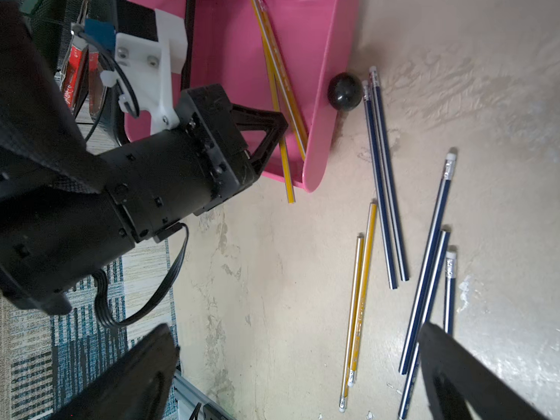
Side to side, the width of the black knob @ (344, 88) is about 0.03 m.
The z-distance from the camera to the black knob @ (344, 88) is 0.22 m.
